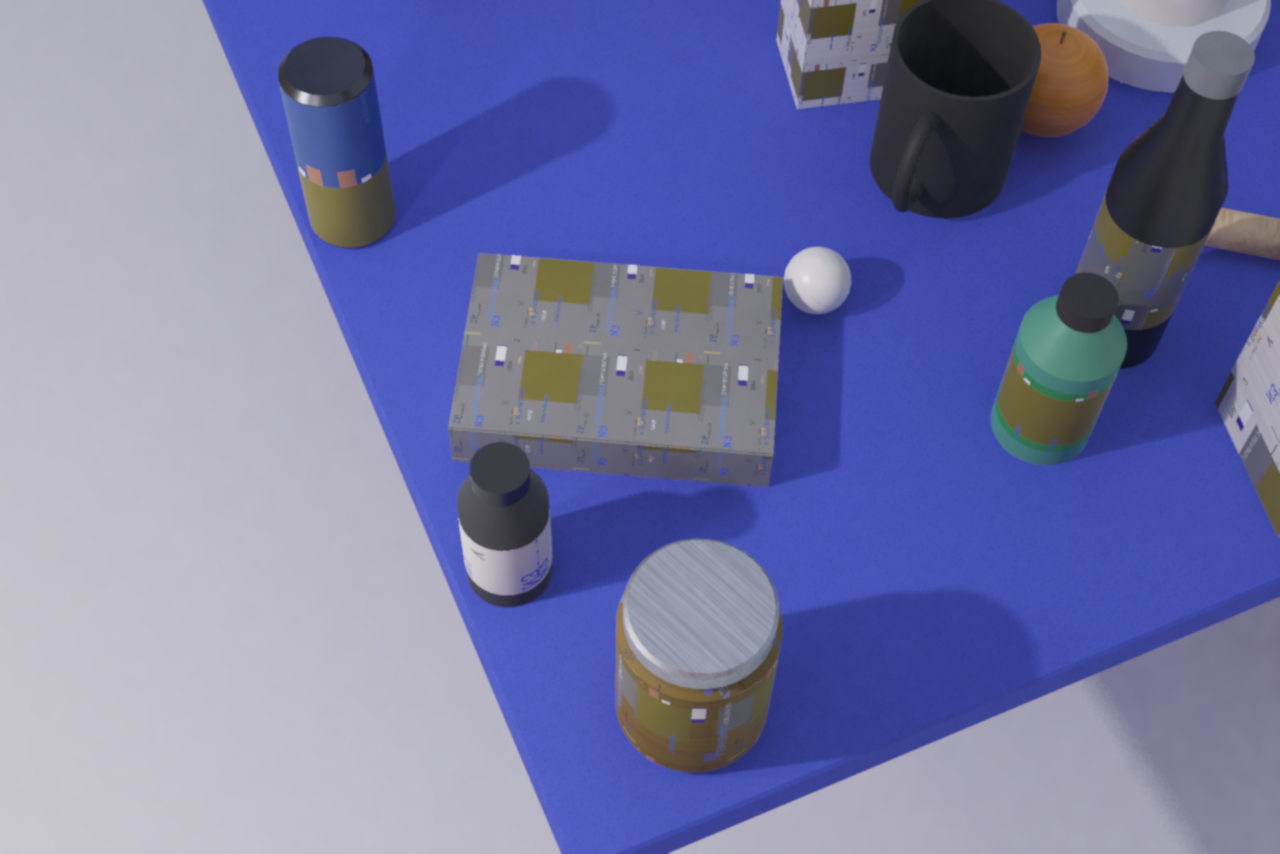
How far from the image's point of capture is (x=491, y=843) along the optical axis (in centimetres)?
154.0

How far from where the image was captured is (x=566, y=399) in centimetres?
97.9

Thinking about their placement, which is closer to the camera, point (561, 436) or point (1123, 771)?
point (561, 436)

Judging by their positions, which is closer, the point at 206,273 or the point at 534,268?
the point at 534,268

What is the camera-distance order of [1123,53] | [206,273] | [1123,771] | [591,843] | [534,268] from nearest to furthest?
[591,843], [534,268], [1123,53], [1123,771], [206,273]

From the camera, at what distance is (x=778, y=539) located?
97.3 cm

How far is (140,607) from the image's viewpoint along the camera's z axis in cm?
165.8

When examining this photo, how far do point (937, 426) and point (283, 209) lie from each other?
1.092 m

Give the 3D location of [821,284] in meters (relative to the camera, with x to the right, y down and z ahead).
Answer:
(0.106, -0.083, 1.026)

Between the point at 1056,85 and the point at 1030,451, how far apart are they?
0.805ft

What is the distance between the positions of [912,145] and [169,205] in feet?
3.709

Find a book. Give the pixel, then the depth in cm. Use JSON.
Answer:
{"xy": [621, 369], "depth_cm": 99.1}

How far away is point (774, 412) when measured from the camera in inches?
38.45

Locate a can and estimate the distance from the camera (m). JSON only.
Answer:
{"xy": [338, 140], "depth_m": 0.991}

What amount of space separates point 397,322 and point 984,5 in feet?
1.316

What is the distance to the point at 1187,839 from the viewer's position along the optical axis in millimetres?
1552

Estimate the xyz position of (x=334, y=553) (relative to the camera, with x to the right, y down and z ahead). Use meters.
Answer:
(-0.295, 0.122, 1.692)

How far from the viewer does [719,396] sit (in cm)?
98.2

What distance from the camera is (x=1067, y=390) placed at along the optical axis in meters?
0.937
